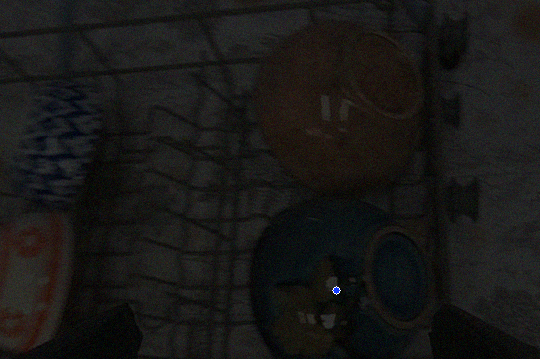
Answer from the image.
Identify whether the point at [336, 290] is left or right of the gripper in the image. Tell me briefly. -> Right!
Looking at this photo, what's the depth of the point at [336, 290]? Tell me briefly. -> About 282 millimeters.
